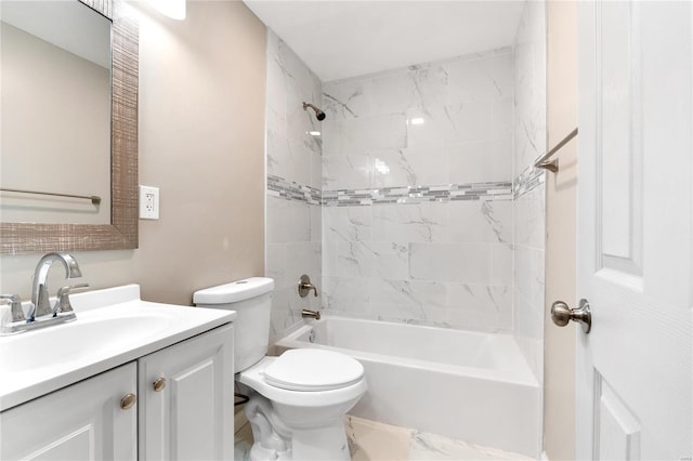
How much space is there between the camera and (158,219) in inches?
48.8

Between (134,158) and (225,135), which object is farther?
(225,135)

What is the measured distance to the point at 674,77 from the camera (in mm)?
376

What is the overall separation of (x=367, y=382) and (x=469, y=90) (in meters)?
2.06

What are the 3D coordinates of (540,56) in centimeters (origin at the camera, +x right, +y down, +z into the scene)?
(90, -81, 144)

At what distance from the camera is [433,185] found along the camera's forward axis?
2.30m

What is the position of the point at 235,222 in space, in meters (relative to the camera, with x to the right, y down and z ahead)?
(-0.59, -0.04, 1.65)

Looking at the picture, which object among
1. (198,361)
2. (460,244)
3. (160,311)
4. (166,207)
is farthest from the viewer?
(460,244)

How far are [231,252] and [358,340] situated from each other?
4.35 ft

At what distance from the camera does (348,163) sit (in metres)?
2.54

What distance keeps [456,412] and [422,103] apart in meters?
2.03

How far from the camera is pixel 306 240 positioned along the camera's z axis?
2.38 meters

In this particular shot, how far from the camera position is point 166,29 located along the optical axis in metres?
1.27

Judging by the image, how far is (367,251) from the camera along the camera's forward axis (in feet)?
8.16

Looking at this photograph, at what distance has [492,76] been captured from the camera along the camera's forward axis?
2.16m

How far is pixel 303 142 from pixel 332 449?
1.91 meters

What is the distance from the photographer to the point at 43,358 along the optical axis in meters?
0.79

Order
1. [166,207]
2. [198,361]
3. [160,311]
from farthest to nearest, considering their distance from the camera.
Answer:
[166,207] → [160,311] → [198,361]

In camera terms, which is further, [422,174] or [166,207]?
[422,174]

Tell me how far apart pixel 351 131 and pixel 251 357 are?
6.02 feet

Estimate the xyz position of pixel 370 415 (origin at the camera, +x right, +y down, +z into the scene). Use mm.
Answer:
(139, 1051, 1765)

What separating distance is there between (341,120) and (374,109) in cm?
28
